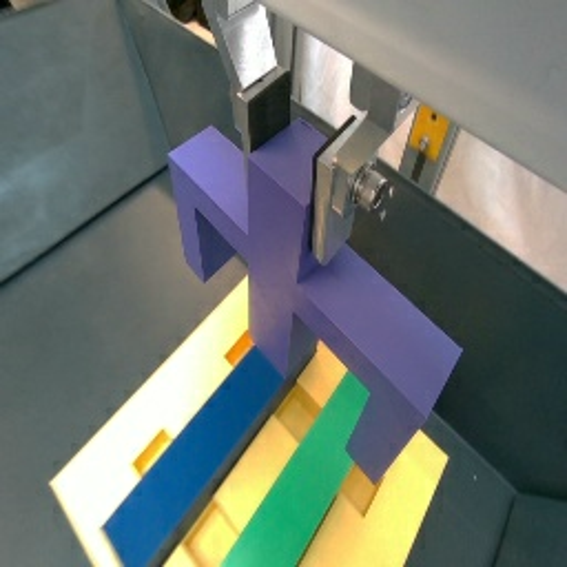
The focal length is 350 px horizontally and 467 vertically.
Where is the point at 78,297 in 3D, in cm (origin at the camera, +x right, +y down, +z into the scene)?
(-23.8, 1.3, 41.1)

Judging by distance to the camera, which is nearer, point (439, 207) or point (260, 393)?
point (260, 393)

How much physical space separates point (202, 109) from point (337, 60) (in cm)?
18.8

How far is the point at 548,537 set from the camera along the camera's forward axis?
0.291 m

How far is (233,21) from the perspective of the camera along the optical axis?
119mm

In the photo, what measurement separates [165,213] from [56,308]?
6.42 inches

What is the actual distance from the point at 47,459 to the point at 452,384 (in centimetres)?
40.0

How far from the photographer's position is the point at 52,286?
1.366 feet

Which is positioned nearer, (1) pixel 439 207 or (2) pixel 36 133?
(1) pixel 439 207

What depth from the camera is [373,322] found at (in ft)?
0.465

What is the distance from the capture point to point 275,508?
0.790 ft

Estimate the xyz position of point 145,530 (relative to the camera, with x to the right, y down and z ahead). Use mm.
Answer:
(-89, 126, 232)

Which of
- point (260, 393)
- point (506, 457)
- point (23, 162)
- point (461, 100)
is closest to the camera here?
point (461, 100)

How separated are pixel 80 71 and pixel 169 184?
0.519 feet

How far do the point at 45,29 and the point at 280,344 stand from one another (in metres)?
0.484

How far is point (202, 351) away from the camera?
0.329m

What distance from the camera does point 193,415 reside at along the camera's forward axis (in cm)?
29.9

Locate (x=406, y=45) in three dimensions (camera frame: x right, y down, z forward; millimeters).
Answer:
(25, -35, 67)

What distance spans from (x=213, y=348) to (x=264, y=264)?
0.187 m

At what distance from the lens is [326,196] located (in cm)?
11.6

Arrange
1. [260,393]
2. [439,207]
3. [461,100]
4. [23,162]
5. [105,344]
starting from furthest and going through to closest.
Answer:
[23,162]
[105,344]
[439,207]
[260,393]
[461,100]

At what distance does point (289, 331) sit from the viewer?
172 mm
